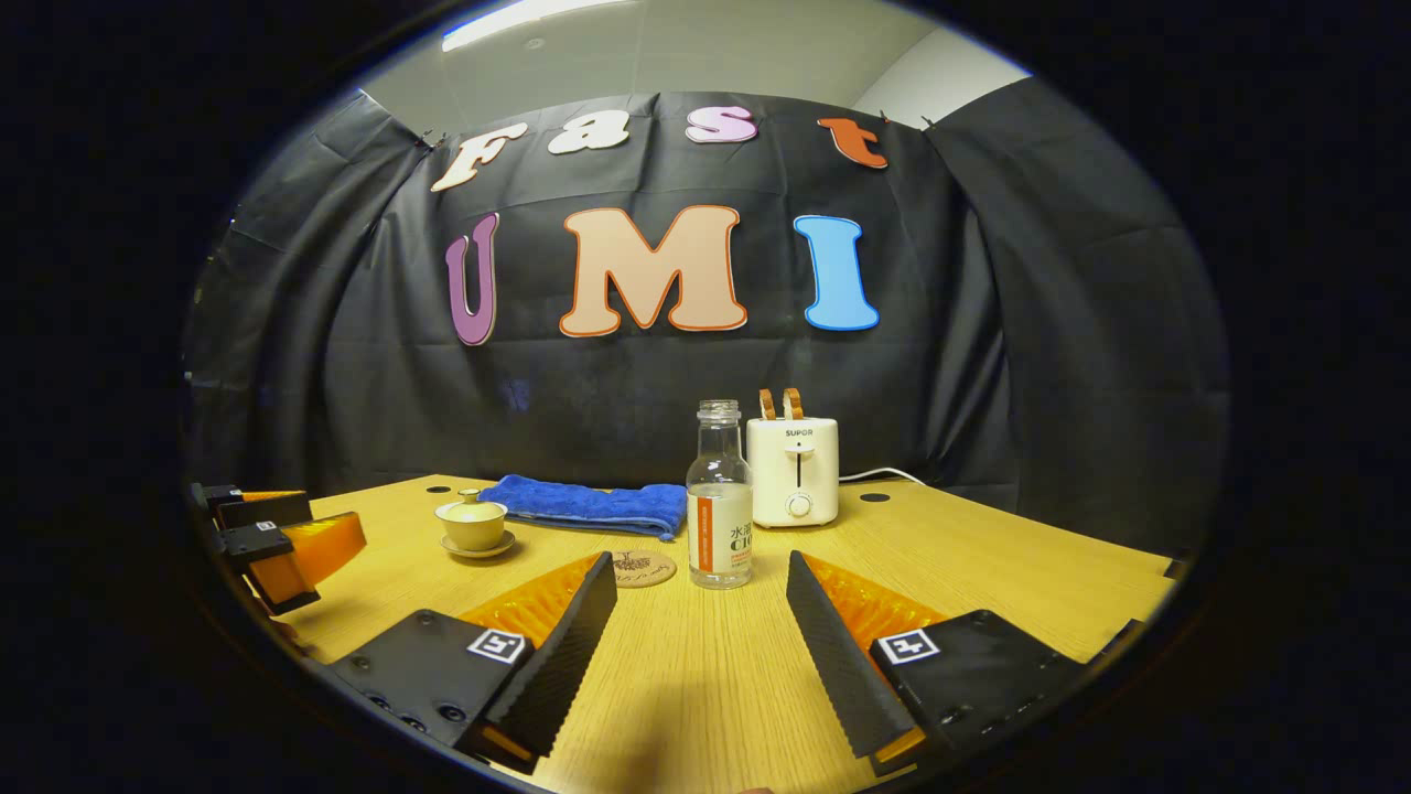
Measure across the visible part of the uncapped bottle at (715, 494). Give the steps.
True span ≈ 5.9 cm
Edges: (687, 494), (751, 494)
Span in the image = 751 - 687 = 64 px
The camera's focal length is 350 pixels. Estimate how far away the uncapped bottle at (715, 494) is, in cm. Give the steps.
Depth = focal length · true span / span in the image = 350 · 5.9 / 64 = 32.3 cm
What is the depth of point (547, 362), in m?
0.691
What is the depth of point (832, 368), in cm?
69.0
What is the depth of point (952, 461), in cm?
69.4
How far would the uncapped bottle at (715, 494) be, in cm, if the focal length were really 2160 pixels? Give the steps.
Depth = focal length · true span / span in the image = 2160 · 5.9 / 64 = 199.1 cm
